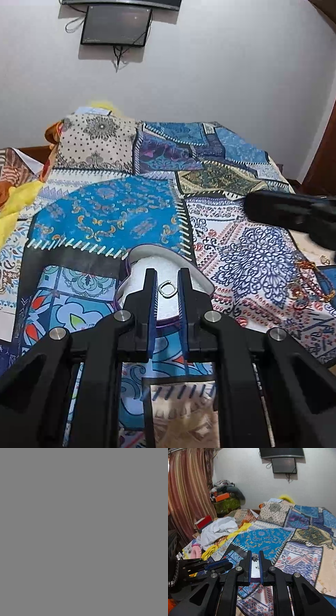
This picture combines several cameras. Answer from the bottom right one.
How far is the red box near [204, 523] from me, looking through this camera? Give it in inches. about 41.2 in
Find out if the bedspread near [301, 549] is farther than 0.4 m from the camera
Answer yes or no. no
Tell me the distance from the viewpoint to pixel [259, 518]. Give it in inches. about 25.1 in
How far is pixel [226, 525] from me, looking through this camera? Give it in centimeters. about 88.2 cm
